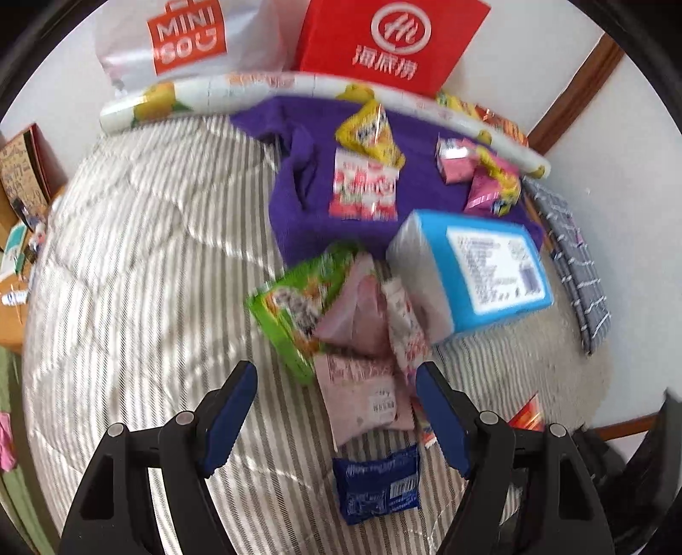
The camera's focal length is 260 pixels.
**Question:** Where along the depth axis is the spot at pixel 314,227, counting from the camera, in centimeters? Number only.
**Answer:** 16.8

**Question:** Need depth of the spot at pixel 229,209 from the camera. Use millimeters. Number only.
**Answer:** 200

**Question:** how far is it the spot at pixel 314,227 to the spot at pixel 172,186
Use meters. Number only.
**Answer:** 0.152

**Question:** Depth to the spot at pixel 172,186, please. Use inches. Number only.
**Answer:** 7.6

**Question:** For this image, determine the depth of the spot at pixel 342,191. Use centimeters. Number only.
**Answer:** 21.8

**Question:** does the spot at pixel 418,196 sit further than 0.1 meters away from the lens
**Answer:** Yes.

